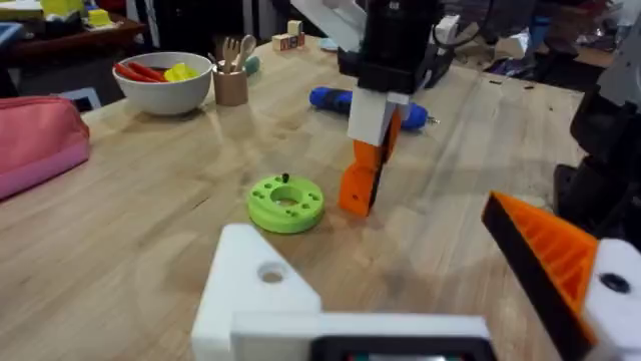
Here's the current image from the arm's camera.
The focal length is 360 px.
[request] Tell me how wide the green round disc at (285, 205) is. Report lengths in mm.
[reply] 84 mm
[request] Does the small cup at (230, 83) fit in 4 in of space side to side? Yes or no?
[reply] Yes
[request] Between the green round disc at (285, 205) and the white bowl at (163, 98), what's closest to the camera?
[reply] The green round disc
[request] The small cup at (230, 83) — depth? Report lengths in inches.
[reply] 24.8 in
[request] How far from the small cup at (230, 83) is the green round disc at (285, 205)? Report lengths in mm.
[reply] 300 mm
